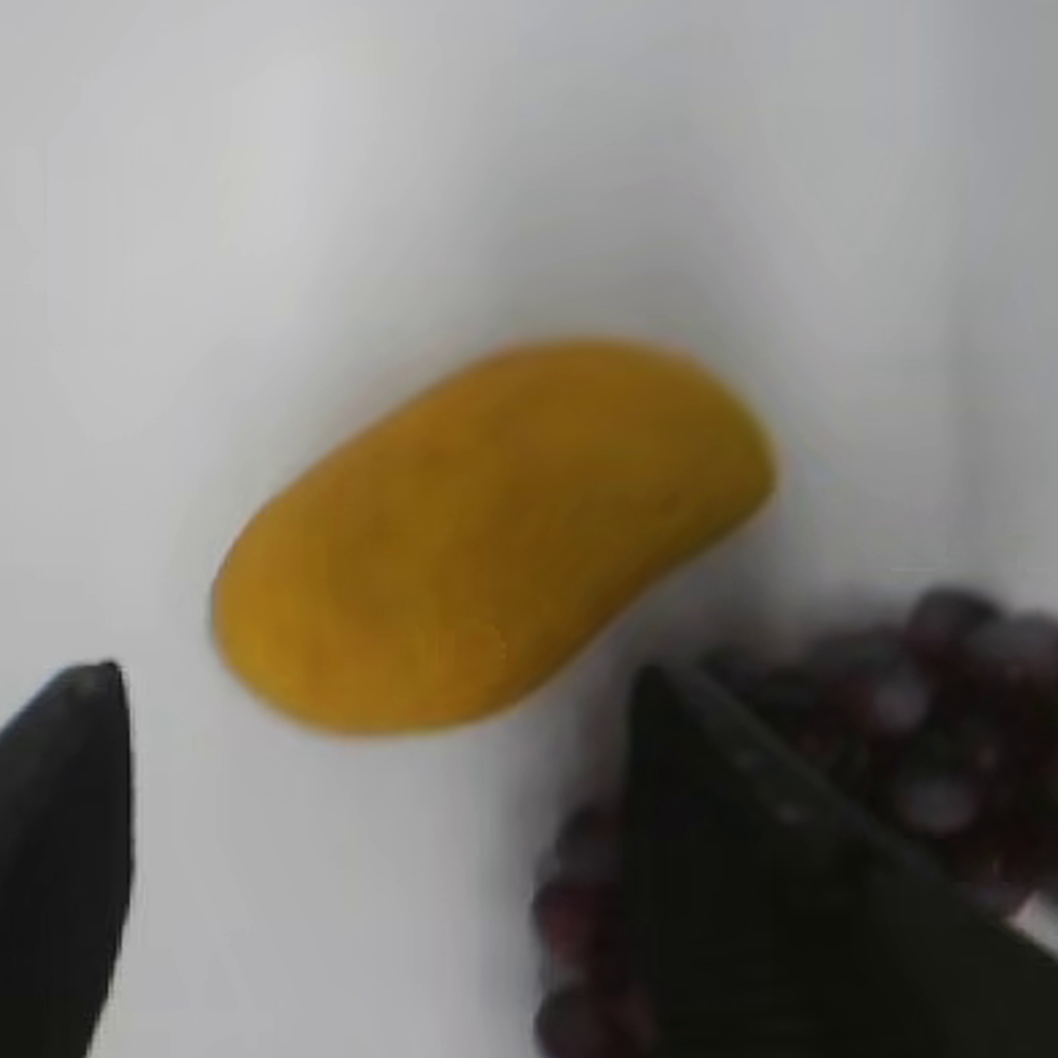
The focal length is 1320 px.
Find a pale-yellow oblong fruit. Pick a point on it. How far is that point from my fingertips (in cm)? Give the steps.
Where the fingertips would meet: pixel (376, 769), depth ≈ 12.0 cm
Pale-yellow oblong fruit: pixel (442, 564), depth ≈ 26.9 cm
Forward = object depth − fingertip depth = 26.9 − 12.0 = 14.9 cm
Right of the fingertips ≈ 1.6 cm
Down from the fingertips ≈ -0.1 cm
Straight-line distance = √(forward² + right² + down²) = √(14.9² + 1.6² + (-0.1)²) = 15.0 cm
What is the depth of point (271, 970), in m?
0.344
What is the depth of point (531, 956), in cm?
33.6
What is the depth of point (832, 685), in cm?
28.5
